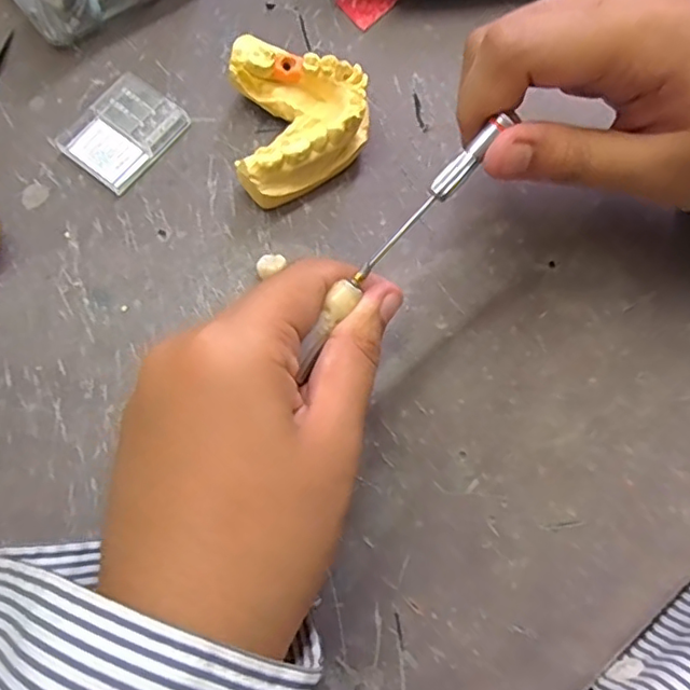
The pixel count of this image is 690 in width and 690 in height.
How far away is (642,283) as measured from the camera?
0.25 m

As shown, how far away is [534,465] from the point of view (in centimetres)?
22.7

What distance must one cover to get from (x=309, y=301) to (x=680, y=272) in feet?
0.53

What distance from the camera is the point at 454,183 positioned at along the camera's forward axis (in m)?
0.18

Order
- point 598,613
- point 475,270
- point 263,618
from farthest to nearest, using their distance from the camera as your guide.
point 475,270 → point 598,613 → point 263,618

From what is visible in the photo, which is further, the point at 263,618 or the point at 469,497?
the point at 469,497

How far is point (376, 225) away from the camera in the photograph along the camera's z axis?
25.1 cm

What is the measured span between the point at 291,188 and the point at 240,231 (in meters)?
0.03

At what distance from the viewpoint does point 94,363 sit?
9.23 inches

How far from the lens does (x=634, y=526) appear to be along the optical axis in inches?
8.74

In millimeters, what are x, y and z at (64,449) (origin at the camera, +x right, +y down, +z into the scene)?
(-102, 38, 226)

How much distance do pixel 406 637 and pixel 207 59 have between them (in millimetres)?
244

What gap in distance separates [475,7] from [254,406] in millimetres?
222

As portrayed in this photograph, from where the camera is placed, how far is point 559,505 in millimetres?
223

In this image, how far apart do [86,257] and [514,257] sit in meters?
0.17

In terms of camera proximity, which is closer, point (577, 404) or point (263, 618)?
point (263, 618)

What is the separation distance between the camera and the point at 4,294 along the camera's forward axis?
0.789ft

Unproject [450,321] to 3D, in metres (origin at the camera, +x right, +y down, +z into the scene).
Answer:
(0.041, -0.009, 0.241)

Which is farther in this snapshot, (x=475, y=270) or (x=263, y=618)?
(x=475, y=270)

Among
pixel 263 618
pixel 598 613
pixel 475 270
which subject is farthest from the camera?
pixel 475 270

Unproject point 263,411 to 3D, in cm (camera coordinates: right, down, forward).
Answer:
(-2.0, 1.6, 15.0)

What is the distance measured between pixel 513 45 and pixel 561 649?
0.19 meters

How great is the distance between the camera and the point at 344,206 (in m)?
0.25
